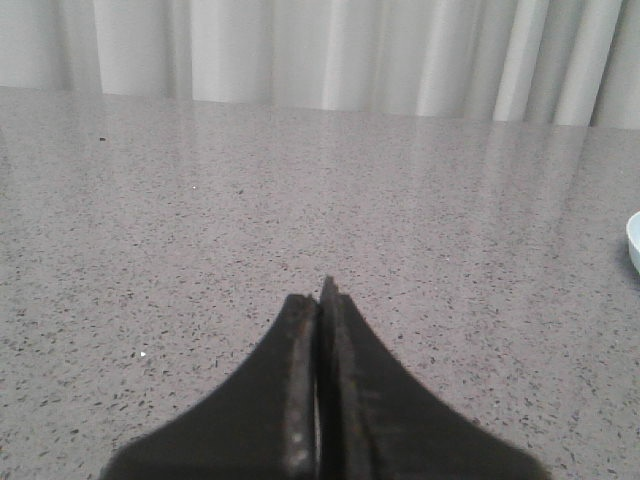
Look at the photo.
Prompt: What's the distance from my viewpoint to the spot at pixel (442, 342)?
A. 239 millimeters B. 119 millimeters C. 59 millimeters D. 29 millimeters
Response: A. 239 millimeters

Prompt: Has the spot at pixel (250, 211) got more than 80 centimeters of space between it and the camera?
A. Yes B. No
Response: B. No

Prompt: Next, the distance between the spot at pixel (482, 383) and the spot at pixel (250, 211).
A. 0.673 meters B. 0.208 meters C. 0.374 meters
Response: B. 0.208 meters

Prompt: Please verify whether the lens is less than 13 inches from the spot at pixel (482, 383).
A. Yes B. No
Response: A. Yes

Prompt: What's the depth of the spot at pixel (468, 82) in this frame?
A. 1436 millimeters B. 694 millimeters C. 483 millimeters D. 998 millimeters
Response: B. 694 millimeters

